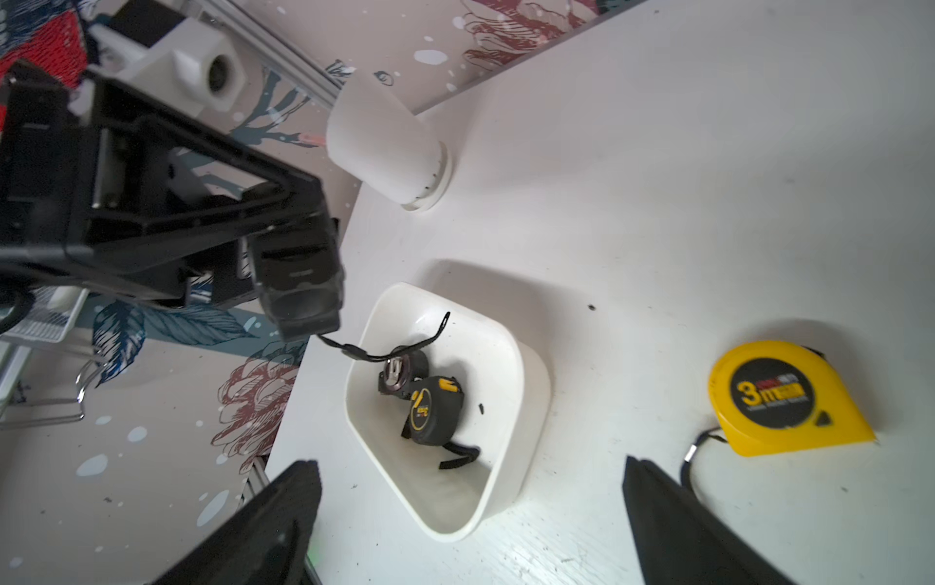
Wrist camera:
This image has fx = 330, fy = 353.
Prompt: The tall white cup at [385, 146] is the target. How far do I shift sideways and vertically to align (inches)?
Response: left: 4.3 inches and up: 2.1 inches

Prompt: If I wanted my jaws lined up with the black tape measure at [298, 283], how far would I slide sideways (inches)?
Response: left: 2.9 inches

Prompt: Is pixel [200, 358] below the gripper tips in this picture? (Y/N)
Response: N

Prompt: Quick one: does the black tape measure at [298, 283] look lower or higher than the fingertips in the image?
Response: higher

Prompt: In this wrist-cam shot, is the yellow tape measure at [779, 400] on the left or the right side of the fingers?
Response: right

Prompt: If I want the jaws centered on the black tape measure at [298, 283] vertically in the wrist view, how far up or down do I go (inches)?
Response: up: 1.1 inches

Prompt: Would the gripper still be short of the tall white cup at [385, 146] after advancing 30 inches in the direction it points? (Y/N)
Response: N

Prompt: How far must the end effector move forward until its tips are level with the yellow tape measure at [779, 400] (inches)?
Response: 2.8 inches

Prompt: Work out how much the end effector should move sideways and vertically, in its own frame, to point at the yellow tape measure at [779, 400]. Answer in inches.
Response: right: 6.5 inches and down: 1.6 inches

